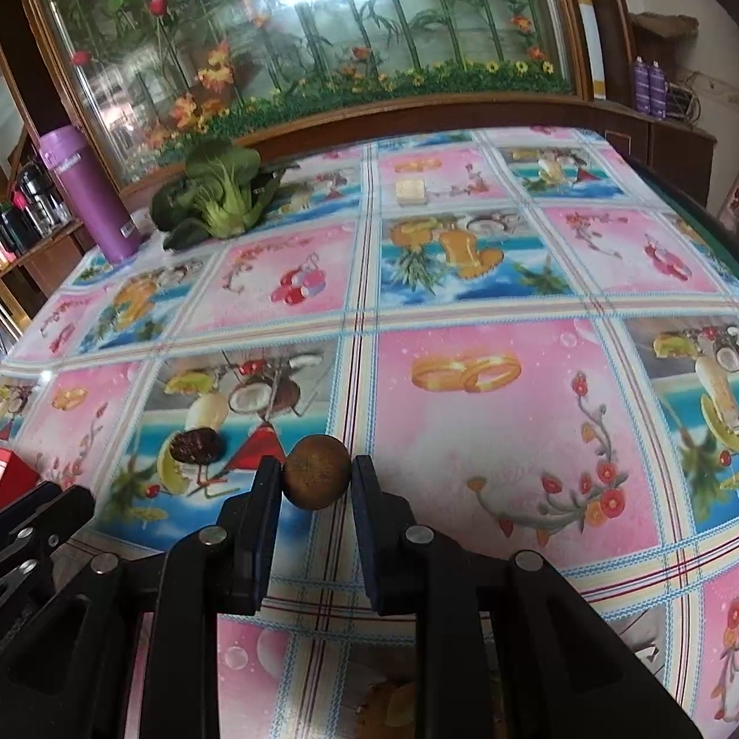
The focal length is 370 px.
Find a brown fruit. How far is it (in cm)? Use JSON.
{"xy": [318, 468], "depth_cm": 11.2}
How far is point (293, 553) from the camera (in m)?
0.13
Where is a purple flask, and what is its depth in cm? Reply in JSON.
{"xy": [68, 154], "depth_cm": 32.7}
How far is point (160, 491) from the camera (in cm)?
16.8
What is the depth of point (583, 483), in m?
0.11
